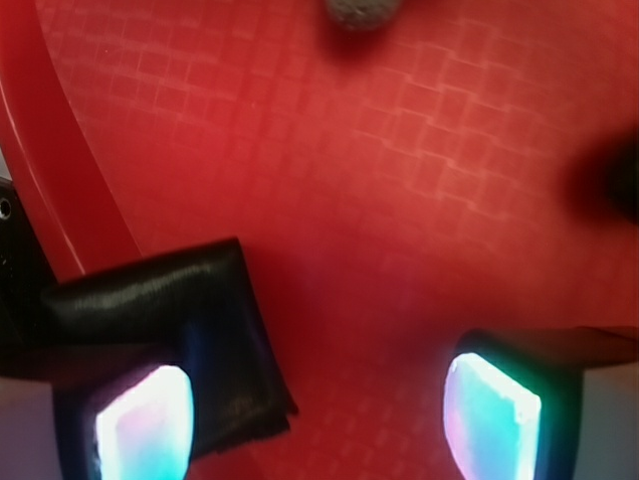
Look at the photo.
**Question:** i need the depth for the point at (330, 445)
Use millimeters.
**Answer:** 99 mm

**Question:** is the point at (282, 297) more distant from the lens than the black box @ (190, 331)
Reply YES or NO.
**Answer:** YES

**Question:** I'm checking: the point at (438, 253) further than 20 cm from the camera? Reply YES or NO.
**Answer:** NO

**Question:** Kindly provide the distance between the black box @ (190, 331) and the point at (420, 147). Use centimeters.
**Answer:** 7.1 cm

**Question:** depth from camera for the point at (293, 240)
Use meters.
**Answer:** 0.092 m

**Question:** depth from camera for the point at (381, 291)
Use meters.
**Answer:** 0.091 m

